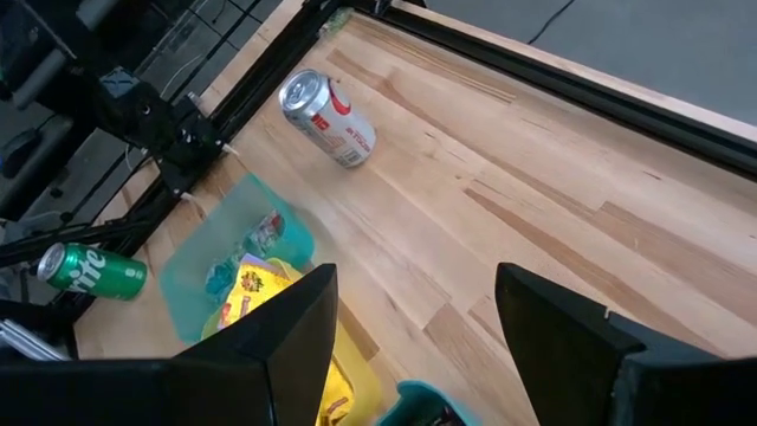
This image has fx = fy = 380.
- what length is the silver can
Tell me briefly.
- 12.9 cm or so.
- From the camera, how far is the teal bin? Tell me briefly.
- Around 52.5 cm.
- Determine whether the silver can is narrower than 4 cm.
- No
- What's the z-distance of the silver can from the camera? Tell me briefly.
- Roughly 41.3 cm.
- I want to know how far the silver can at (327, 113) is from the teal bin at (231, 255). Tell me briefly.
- About 24.9 cm, straight-line.
